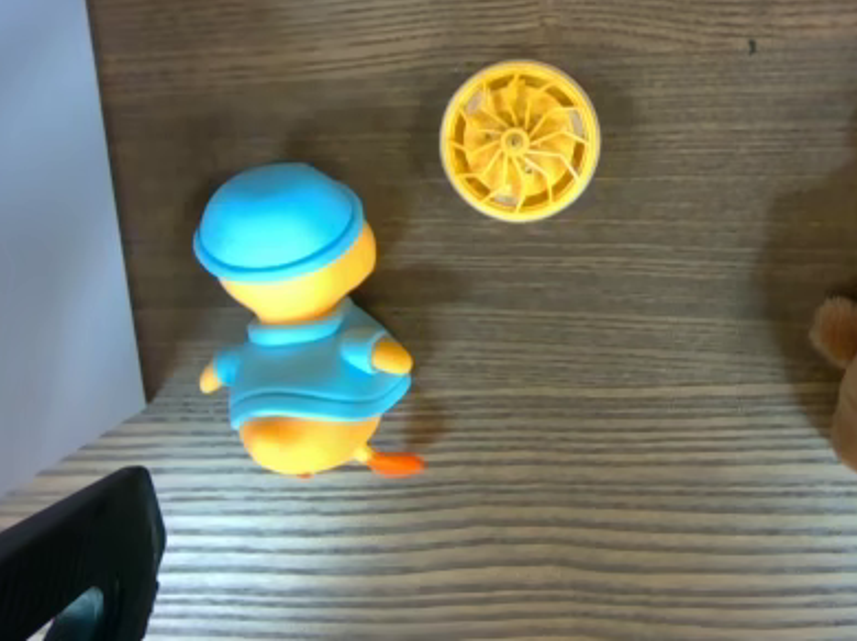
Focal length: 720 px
Put a dot at the midpoint of the blue hat and the yellow disc: is the blue hat to the dot's right or left?
Options: left | right
left

Is it wrong to say that the yellow disc sits left of the blue hat from the camera's point of view?
Options: yes | no
yes

